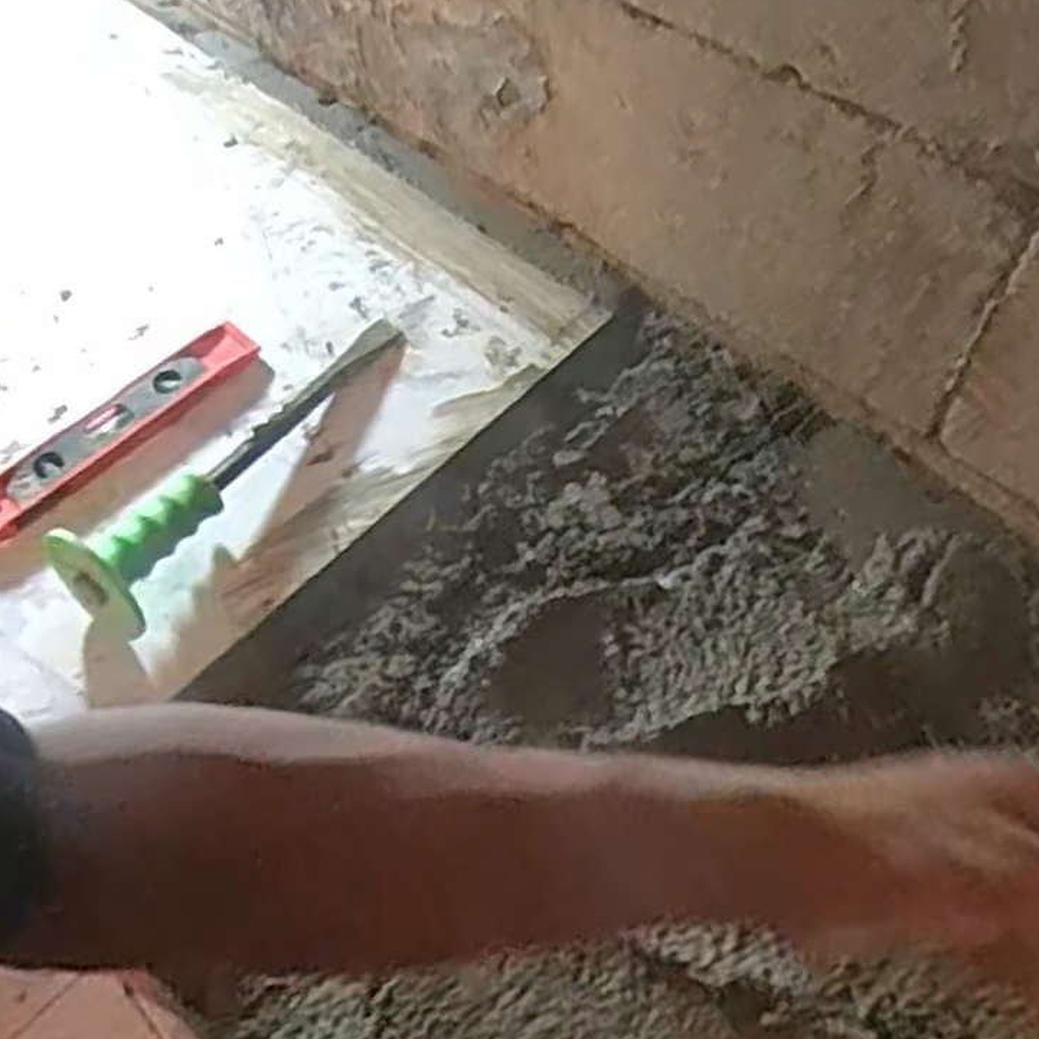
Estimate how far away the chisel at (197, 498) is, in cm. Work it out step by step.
Edges: (48, 564), (404, 335)
Actual span ≈ 26.7 cm
Span in the image = sqrt((404 - 48)^2 + (564 - 335)^2) = 423 px
Focal length ≈ 1130 px
Distance = focal length * actual span / span in the image = 1130 * 26.7 / 423 = 71.3 cm
